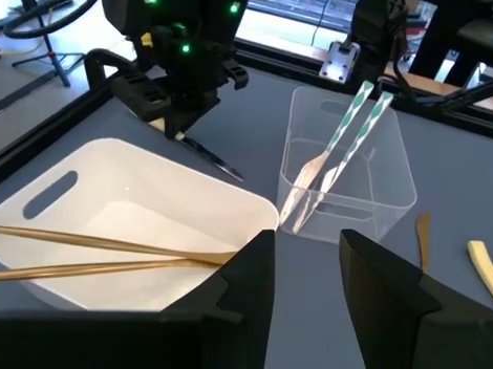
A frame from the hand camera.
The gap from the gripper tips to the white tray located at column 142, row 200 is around 11.5 inches.
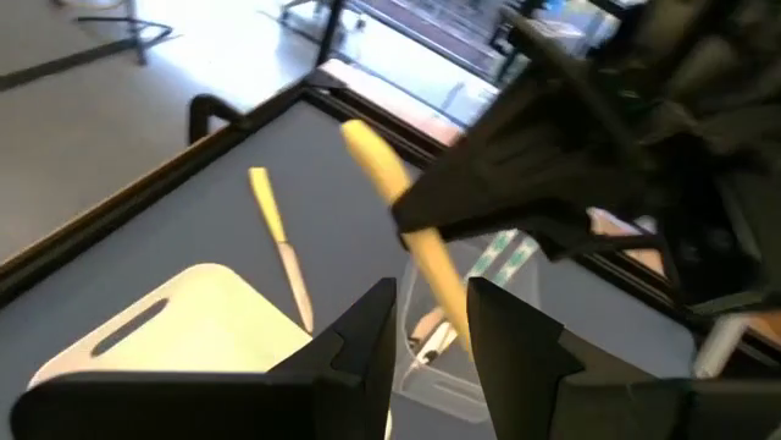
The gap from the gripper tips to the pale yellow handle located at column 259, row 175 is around 16.5 inches.
